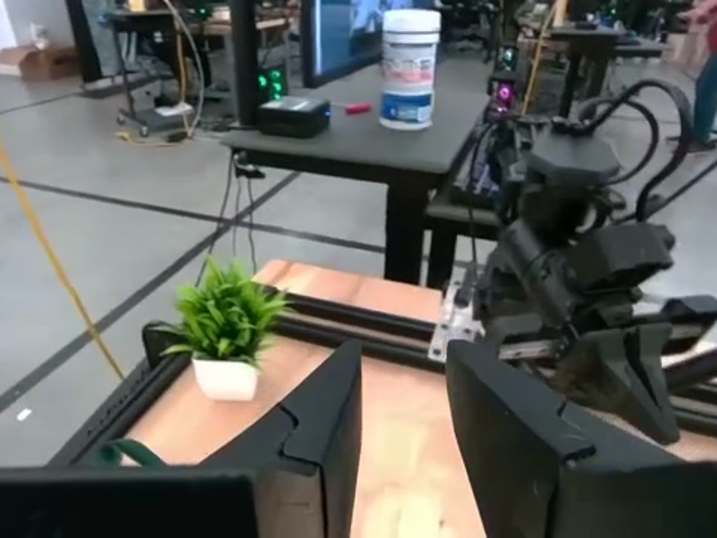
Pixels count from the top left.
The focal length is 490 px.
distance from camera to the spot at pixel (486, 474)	8.2 cm
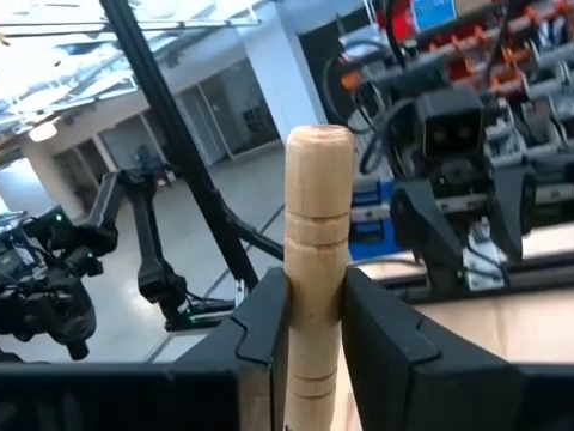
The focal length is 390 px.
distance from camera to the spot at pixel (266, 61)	521.1 cm
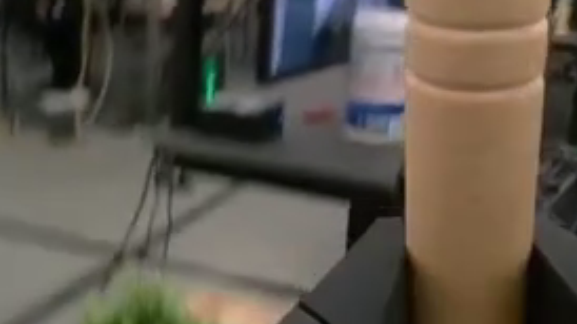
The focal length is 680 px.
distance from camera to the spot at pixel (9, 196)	351.3 cm
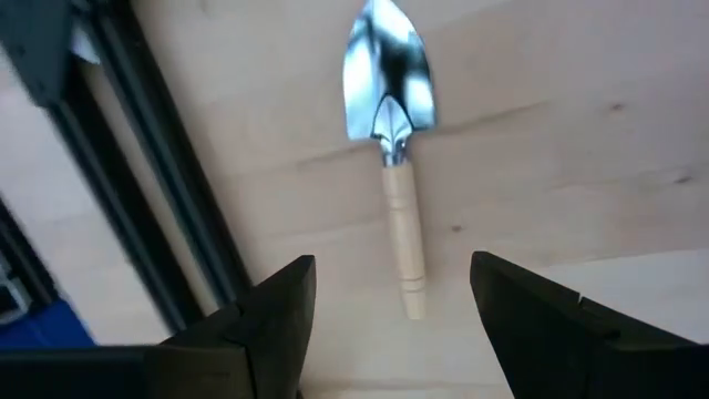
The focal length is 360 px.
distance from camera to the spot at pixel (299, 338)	8.8 cm
